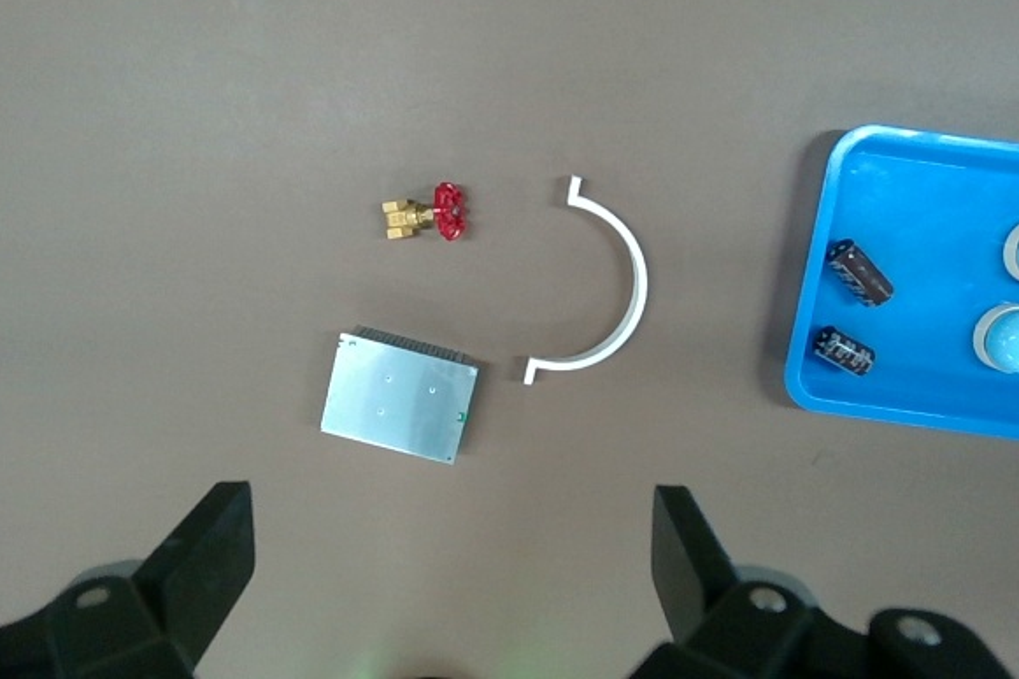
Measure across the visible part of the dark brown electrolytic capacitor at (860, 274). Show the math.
Actual size ≈ 6.8 cm
Edges: (833, 244), (884, 301)
Size in pixels = √((884 - 833)² + (301 - 244)²) = 76 px
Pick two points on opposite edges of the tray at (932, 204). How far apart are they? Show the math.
Actual size ≈ 26.1 cm
Edges: (915, 423), (953, 136)
Size in pixels = √((953 - 915)² + (423 - 136)²) = 290 px
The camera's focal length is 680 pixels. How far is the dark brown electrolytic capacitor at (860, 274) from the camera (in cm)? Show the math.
Distance = focal length × actual size / size in pixels = 680 × 6.8 / 76 = 60.8 cm
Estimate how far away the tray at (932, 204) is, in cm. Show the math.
Distance = focal length × actual size / size in pixels = 680 × 26.1 / 290 = 61.2 cm
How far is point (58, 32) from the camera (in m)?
0.623
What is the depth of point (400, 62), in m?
0.619
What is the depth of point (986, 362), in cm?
62.8
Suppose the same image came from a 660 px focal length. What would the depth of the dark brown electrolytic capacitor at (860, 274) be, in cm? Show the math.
Distance = focal length × actual size / size in pixels = 660 × 6.8 / 76 = 59.1 cm
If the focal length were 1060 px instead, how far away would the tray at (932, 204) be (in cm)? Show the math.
Distance = focal length × actual size / size in pixels = 1060 × 26.1 / 290 = 95.4 cm
